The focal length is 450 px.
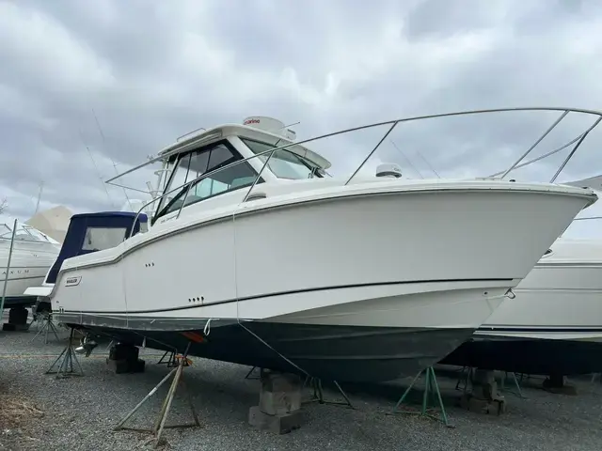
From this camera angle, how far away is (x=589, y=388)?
8.12m

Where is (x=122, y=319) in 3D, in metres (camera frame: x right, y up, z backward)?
(-2.02, -1.07, -5.12)

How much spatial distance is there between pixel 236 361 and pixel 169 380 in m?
2.53

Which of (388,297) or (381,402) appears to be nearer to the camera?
(388,297)

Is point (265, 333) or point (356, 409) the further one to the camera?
point (356, 409)

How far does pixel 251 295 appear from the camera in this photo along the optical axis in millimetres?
3650

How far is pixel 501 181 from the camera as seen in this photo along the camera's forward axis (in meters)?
3.09

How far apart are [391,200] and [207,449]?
8.84 ft

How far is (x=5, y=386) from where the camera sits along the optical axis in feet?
18.7

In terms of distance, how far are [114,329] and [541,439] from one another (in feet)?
16.5

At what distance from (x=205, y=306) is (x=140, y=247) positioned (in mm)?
1245

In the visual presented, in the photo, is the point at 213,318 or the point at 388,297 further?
the point at 213,318

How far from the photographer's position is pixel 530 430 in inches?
204

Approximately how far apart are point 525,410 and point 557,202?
4243mm

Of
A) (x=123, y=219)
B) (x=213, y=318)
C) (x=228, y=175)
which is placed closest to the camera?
(x=213, y=318)

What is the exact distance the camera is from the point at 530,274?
5.59 meters

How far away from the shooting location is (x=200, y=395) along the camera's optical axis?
590 centimetres

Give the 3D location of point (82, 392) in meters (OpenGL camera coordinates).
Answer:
(-2.78, -2.13, -5.77)

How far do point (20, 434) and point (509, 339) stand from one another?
17.9 ft

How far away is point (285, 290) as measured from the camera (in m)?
3.49

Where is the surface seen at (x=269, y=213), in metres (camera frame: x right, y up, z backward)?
(-0.25, 0.09, -3.56)

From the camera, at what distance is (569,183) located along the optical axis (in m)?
7.55

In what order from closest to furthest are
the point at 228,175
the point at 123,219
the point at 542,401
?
the point at 228,175
the point at 542,401
the point at 123,219
